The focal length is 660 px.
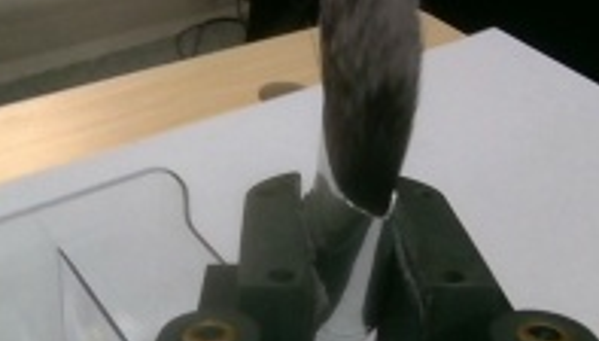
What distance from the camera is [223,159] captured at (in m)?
0.411

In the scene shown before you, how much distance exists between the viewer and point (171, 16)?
199.8cm

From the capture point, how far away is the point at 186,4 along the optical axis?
2071 mm

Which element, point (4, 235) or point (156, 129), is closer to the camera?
point (4, 235)

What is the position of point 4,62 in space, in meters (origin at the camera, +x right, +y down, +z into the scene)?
(-0.742, -0.271, 1.637)

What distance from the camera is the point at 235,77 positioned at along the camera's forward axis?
0.533 metres

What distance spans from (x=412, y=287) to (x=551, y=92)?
0.527 meters

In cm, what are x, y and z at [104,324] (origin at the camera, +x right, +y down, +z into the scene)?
(-6.1, 4.8, 20.2)

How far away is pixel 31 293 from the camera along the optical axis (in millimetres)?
224

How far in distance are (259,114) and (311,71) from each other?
117 millimetres

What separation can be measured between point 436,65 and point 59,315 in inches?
16.23

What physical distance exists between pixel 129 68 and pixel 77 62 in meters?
0.134

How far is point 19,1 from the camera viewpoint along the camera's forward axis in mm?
1881

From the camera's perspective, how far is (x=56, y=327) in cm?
23.9

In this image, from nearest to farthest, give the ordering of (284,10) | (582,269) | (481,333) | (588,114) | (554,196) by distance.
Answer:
1. (481,333)
2. (582,269)
3. (554,196)
4. (588,114)
5. (284,10)

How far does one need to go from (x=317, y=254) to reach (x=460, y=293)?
2.0 cm

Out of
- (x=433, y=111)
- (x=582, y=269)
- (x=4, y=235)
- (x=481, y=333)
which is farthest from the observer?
(x=433, y=111)

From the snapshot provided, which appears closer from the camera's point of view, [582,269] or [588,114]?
[582,269]

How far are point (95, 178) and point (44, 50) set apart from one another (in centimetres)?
149.2

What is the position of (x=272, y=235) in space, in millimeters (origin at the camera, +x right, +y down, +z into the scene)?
(-4, 9, 86)

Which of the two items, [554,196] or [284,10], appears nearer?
[554,196]

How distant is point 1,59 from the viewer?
1650 mm

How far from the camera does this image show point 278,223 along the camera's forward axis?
0.090 metres
